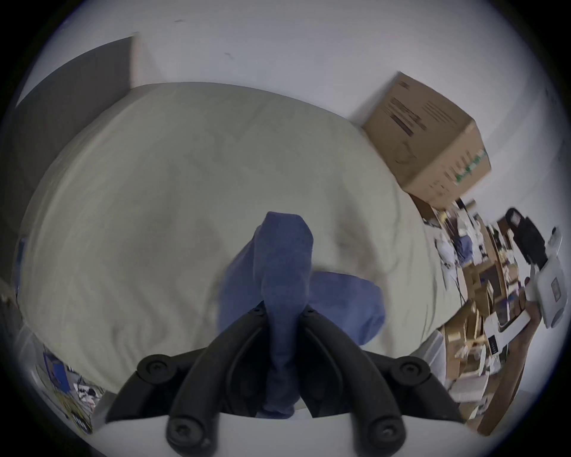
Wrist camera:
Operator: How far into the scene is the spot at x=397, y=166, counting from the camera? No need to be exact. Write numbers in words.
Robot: twenty-seven inches
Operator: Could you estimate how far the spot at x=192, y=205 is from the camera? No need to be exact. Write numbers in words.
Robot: eleven inches
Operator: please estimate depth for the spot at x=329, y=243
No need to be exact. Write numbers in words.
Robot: thirteen inches
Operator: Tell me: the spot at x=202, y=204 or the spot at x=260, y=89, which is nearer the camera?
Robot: the spot at x=202, y=204
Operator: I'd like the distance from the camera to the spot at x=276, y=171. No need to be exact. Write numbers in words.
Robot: fifteen inches
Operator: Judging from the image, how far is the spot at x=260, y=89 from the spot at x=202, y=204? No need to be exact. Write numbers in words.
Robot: thirty-three inches
